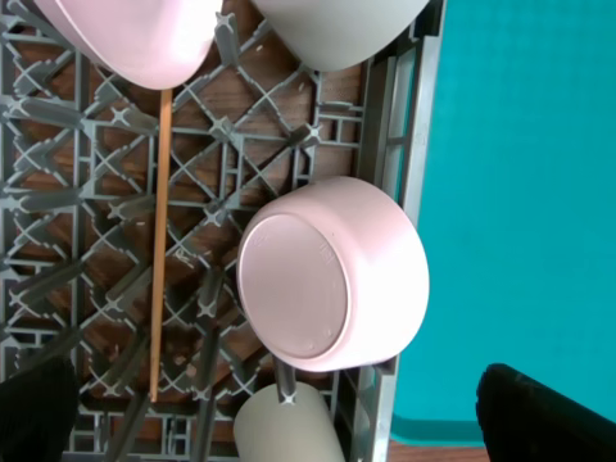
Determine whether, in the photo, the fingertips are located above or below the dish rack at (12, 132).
Below.
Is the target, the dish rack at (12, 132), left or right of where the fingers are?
Left.
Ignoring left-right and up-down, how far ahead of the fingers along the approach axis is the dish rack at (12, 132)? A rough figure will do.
218 mm.
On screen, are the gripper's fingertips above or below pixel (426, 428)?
Above.
